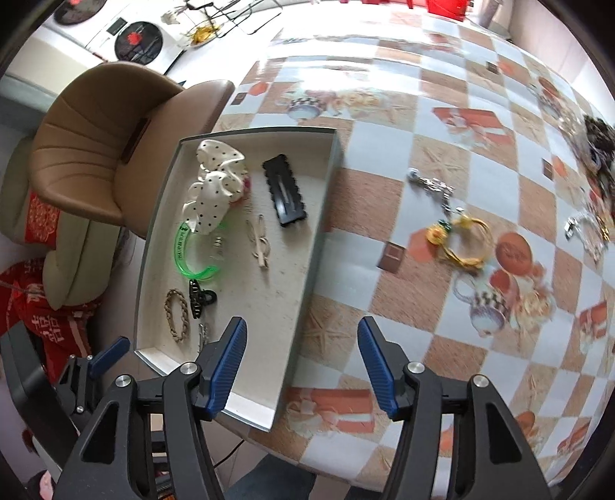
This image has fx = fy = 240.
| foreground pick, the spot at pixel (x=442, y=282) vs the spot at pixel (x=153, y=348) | The spot at pixel (x=442, y=282). |
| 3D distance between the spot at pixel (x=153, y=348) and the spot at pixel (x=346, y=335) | 26 cm. |
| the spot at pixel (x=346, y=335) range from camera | 21 cm. |
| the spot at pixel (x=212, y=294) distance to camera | 24 cm. |
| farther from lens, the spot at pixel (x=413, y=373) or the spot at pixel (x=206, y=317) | The spot at pixel (x=206, y=317). |
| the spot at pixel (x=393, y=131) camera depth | 21 cm. |
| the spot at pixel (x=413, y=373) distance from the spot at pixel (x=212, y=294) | 22 cm. |
